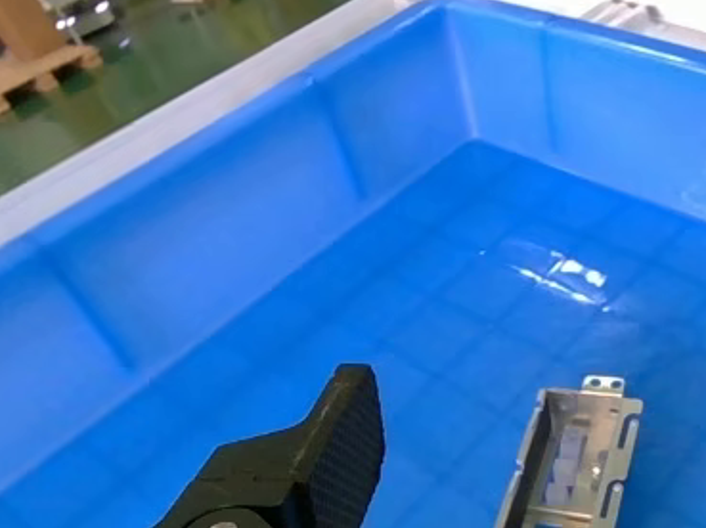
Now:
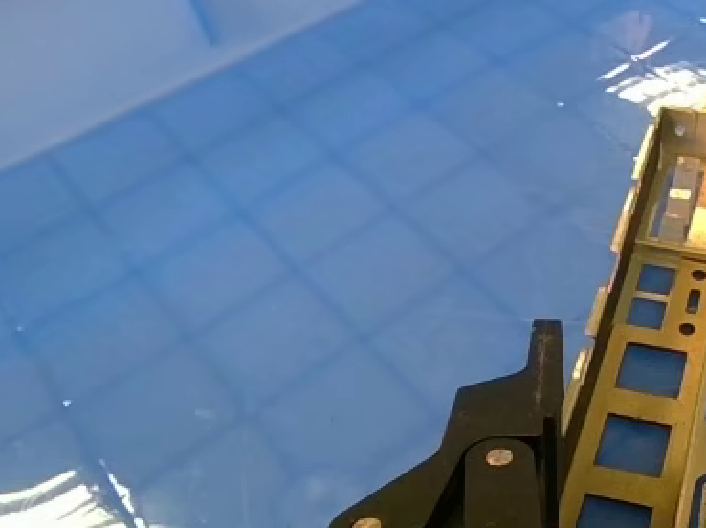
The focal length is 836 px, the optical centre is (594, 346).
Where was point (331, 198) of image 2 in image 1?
hidden
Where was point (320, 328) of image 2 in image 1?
out of view
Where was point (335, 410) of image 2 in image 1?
out of view
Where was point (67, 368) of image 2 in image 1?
out of view
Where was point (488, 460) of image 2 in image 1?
on the gripper
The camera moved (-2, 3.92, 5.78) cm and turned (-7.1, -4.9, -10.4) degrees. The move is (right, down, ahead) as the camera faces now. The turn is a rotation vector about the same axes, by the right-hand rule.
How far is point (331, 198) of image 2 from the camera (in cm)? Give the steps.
Same point in image 1: hidden, so can't triangulate
Estimated depth ≈ 24.6 cm
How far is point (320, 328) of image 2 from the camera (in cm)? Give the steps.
Same point in image 1: out of view, so can't triangulate
Estimated depth ≈ 21.7 cm
